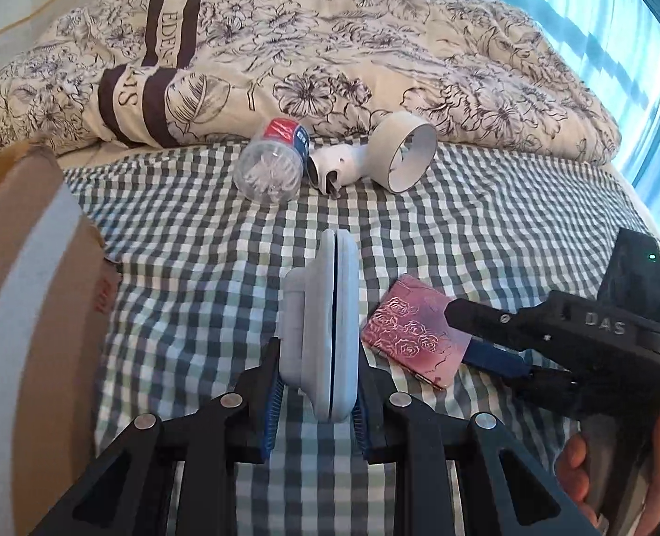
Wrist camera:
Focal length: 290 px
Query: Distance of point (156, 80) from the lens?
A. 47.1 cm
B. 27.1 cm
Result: B
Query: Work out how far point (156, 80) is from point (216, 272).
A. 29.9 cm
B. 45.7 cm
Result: A
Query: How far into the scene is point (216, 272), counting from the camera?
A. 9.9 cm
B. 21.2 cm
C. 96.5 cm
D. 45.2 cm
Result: B
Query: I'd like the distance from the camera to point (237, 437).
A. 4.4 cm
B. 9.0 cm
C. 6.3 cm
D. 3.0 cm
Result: C
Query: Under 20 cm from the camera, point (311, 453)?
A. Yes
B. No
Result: A
